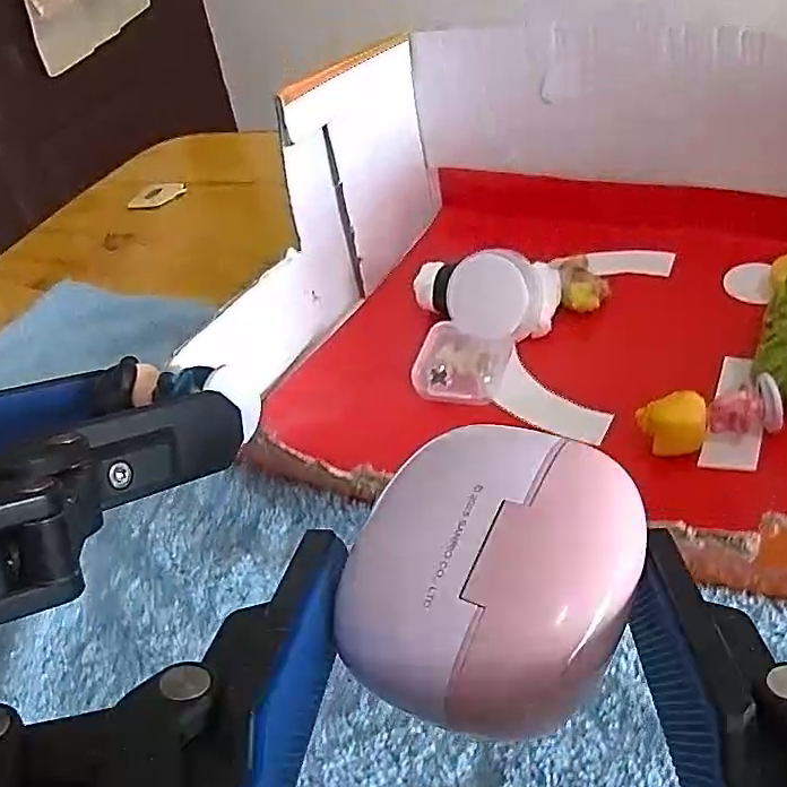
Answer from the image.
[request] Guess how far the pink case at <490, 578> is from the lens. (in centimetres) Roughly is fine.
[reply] 10
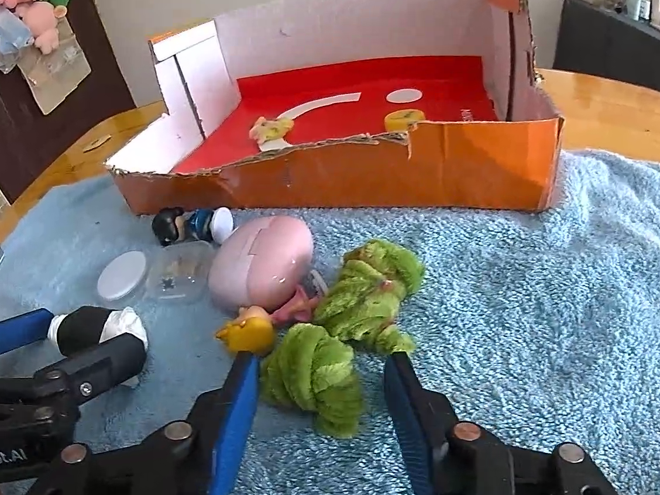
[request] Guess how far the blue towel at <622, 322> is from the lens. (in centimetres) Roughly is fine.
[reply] 11
